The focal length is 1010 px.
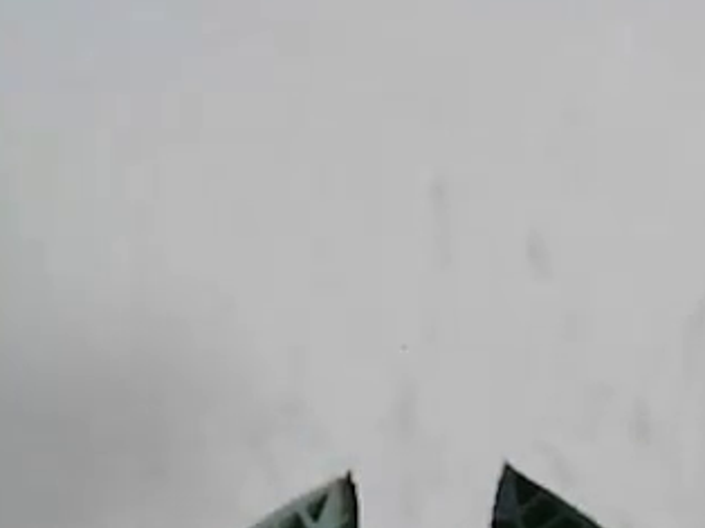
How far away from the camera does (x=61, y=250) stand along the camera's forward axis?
0.772ft

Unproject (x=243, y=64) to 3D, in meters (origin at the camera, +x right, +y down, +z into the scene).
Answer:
(-0.025, -0.047, 0.243)

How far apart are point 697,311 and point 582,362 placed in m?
0.027

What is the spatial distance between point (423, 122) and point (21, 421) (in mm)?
111

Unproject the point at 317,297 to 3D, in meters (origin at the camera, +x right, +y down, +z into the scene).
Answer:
(-0.008, 0.007, 0.224)

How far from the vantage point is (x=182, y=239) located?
23.2 cm

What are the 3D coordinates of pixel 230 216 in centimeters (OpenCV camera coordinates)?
(-2.8, -1.1, 23.2)

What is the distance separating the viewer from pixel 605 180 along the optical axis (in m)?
0.223

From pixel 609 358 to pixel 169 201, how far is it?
10.5 cm

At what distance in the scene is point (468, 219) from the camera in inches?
8.84

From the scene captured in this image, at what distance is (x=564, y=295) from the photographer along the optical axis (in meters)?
0.216

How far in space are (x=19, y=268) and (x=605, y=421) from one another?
0.441 ft

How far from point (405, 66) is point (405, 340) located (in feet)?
0.214

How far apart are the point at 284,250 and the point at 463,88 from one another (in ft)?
0.182

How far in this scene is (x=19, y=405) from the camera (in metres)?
0.226

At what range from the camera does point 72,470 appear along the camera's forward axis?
0.721 feet

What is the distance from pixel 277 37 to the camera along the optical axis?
0.801 feet

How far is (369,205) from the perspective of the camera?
0.229 meters
